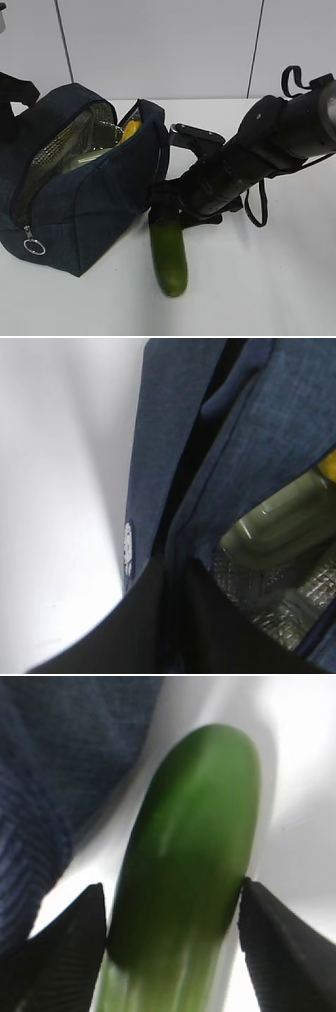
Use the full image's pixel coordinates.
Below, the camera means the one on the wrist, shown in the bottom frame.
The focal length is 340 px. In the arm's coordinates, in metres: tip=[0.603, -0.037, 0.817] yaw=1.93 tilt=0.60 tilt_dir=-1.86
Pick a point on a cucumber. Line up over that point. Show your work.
Cucumber: pixel (189, 858)
Where the gripper would land: (172, 903)
Gap right in the picture ≈ 0.009 m
Gap up in the picture ≈ 0.017 m
Picture right, in the arm's axes = (cos(yaw), sin(yaw)) = (cos(1.93), sin(1.93)) = (-0.352, 0.936)
Picture up, in the arm's axes = (-sin(yaw), cos(yaw)) = (-0.936, -0.352)
Move = gap right × picture right + gap up × picture up = 0.009 × (-0.352, 0.936) + 0.017 × (-0.936, -0.352) = (-0.019, 0.002) m
Goal = tip + move = (0.603, -0.037) + (-0.019, 0.002) = (0.584, -0.035) m
Distance to move = √((-0.019)² + 0.002²) = 0.019 m
Lined up before moving (within 0.02 m)? 0.019 < 0.02, so yes
